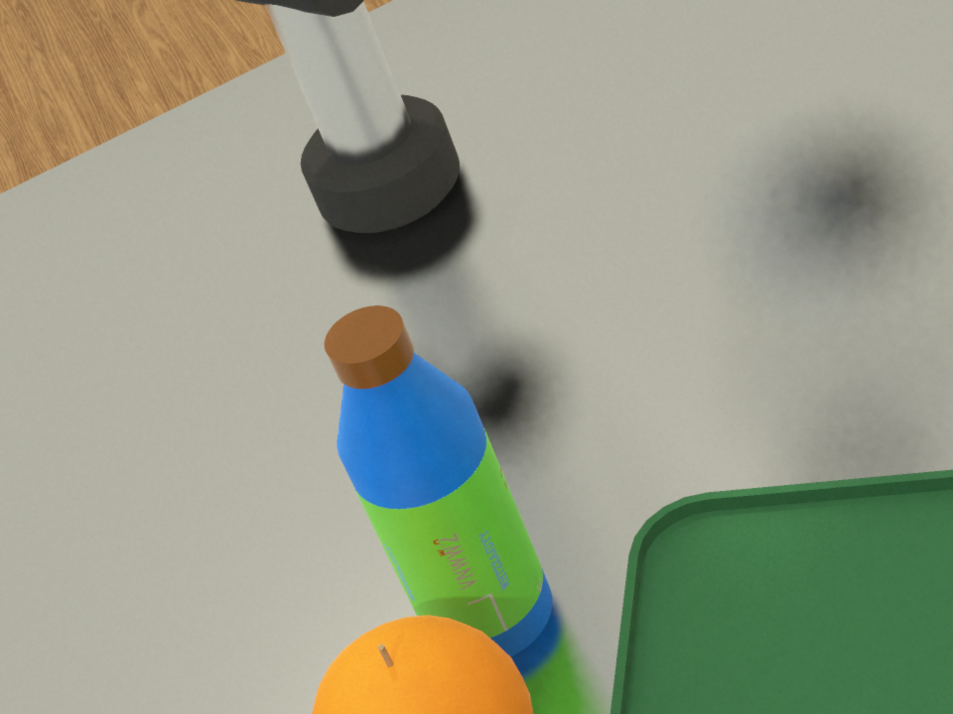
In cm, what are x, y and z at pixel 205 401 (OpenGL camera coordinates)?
(-13.1, -2.1, -98.9)

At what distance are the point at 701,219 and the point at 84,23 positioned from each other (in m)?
2.33

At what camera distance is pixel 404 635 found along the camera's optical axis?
29.10 inches

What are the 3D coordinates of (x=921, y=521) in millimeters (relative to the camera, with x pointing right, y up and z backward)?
(175, -65, -801)

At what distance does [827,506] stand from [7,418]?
0.43 meters

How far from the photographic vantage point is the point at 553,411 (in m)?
0.91

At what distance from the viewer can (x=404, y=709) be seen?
71.6 cm

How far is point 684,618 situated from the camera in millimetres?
800

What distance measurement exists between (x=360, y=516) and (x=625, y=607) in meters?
0.15

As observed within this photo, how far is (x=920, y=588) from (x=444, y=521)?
18.4 cm

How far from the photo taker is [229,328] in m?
1.02

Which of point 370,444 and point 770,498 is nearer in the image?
point 370,444

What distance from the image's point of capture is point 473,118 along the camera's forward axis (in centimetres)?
109.7

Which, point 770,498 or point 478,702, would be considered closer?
point 478,702

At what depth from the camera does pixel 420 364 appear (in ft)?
2.44

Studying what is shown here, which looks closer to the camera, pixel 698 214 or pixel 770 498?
pixel 770 498

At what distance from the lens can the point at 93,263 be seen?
1.10 meters
